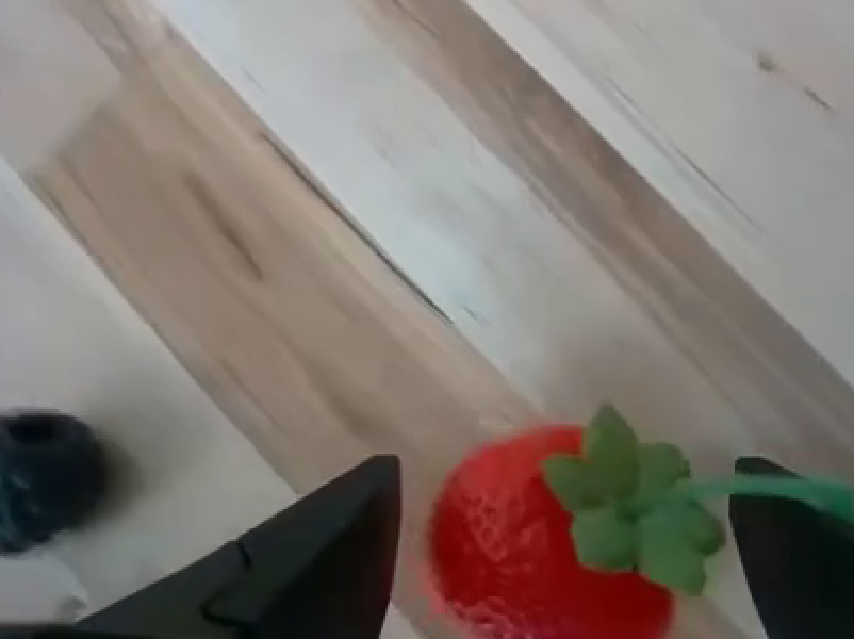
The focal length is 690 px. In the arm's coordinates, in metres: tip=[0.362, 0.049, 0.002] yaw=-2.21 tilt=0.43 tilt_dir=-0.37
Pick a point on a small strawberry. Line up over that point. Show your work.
Small strawberry: at (571, 529)
Spot straight below the gripper: (582, 493)
Error right in the picture ~ -0.001 m
Error up in the picture ~ -0.002 m
Picture right, in the arm's axes = (cos(yaw), sin(yaw)) = (cos(-2.21), sin(-2.21)) = (-0.597, -0.803)
Picture up, in the arm's axes = (-sin(yaw), cos(yaw)) = (0.803, -0.597)
Move = error right * picture right + error up * picture up = -0.001 * (-0.597, -0.803) + (-0.002) * (0.803, -0.597) = (-0.001, 0.002) m
Target = tip + move = (0.362, 0.049) + (-0.001, 0.002) = (0.361, 0.051) m
Distance to move = sqrt((-0.001)**2 + 0.002**2) = 0.002 m
Lined up before the move (within 0.02 m)? 0.002 < 0.02, so yes
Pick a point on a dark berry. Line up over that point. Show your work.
Dark berry: at (33, 469)
Spot straight below the gripper: (582, 493)
Error right in the picture ~ -0.093 m
Error up in the picture ~ 0.004 m
Picture right, in the arm's axes = (cos(yaw), sin(yaw)) = (cos(-2.21), sin(-2.21)) = (-0.597, -0.803)
Picture up, in the arm's axes = (-sin(yaw), cos(yaw)) = (0.803, -0.597)
Move = error right * picture right + error up * picture up = -0.093 * (-0.597, -0.803) + 0.004 * (0.803, -0.597) = (0.059, 0.072) m
Target = tip + move = (0.362, 0.049) + (0.059, 0.072) = (0.421, 0.121) m
Distance to move = sqrt(0.059**2 + 0.072**2) = 0.093 m
Lined up before the move (within 0.02 m)? 0.093 >= 0.02, so no
